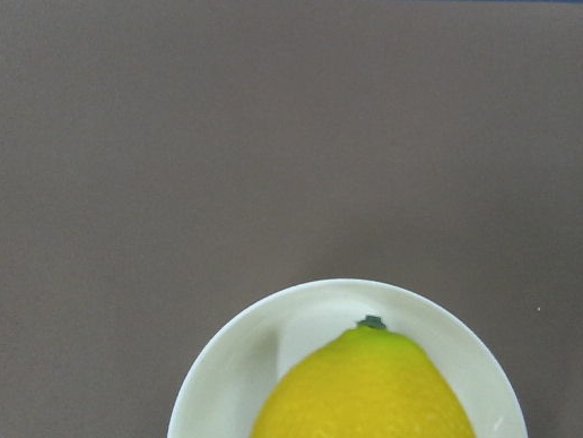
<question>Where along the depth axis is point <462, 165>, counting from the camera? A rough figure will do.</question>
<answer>It's about 23 centimetres away.</answer>
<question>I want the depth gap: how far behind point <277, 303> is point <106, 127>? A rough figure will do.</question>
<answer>About 5 centimetres further away.</answer>
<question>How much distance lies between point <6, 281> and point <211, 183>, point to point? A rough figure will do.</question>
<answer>I'd say 10 centimetres.</answer>
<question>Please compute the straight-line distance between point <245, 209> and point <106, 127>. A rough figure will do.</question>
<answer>Estimated: 7 centimetres.</answer>
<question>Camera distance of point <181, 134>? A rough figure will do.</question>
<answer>23 centimetres, roughly.</answer>
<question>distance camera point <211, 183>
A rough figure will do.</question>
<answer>Roughly 23 centimetres.</answer>
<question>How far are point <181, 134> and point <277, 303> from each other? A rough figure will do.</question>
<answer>I'd say 9 centimetres.</answer>
